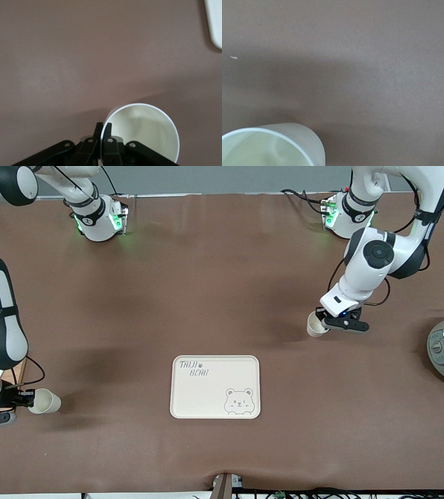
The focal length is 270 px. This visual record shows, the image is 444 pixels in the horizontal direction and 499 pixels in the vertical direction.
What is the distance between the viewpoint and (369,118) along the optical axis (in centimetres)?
25.1

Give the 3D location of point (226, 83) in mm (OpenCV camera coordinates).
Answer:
(-102, 1, 254)

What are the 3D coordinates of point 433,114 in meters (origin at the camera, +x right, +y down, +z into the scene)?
(0.095, 0.030, 0.250)

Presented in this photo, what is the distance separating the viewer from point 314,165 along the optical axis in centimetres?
14.4

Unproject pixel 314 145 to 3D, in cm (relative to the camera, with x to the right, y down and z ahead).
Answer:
(-1.4, 4.6, 19.6)

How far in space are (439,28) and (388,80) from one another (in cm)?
6.9

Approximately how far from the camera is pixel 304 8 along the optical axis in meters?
0.25

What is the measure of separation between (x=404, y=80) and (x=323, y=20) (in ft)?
0.31

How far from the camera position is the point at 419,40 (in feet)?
0.82

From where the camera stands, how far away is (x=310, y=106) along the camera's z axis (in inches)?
9.94

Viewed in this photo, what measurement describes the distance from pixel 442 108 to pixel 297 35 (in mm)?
154

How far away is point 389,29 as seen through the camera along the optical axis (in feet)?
0.82

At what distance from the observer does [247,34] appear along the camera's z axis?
0.827 ft

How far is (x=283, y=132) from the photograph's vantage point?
0.526ft

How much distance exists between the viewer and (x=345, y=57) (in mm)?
251

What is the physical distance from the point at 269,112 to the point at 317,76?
5.8cm

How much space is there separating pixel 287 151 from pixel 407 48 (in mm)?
145

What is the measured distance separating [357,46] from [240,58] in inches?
4.37
